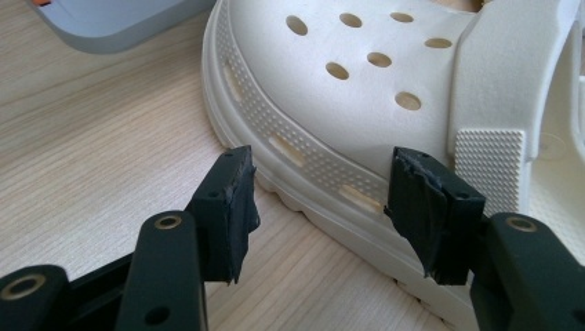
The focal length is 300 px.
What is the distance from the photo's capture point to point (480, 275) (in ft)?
0.219

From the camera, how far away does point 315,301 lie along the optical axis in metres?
0.140

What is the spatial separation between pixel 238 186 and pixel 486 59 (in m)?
0.082

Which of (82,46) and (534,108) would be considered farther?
(82,46)

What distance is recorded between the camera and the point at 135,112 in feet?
0.496

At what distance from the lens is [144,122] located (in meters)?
0.150

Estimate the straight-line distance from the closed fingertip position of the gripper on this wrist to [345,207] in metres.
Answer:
0.025

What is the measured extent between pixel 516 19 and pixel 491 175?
0.153 feet

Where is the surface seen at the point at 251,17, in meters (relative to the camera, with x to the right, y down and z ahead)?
(-0.014, -0.050, 0.101)

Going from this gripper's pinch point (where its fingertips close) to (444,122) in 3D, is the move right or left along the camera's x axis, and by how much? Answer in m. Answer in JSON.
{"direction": "right", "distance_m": 0.033}

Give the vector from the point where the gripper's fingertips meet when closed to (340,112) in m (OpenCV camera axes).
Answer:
(0.007, -0.021, -0.003)

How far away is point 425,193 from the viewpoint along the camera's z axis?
0.073 metres

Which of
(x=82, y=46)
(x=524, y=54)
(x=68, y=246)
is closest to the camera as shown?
(x=524, y=54)

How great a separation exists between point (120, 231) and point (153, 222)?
0.070 meters

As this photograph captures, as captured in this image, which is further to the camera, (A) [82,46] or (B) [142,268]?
(A) [82,46]

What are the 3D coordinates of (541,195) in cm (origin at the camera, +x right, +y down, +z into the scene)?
(12.1, 1.4, 14.5)

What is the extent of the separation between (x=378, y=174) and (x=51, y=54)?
171mm

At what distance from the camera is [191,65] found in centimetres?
16.8

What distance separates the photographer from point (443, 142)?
0.268 feet

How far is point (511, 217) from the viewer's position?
0.066m

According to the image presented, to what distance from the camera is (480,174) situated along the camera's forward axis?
0.280 feet

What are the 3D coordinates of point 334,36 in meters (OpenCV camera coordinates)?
(0.014, -0.043, 0.099)

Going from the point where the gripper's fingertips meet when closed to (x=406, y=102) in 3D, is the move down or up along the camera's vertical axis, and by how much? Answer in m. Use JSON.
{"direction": "up", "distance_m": 0.024}

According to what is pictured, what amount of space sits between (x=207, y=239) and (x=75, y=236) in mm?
83

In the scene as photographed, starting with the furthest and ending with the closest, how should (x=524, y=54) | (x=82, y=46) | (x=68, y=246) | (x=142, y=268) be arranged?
(x=82, y=46)
(x=68, y=246)
(x=524, y=54)
(x=142, y=268)

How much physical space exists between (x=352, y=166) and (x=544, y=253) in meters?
0.054

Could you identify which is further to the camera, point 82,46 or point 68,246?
point 82,46
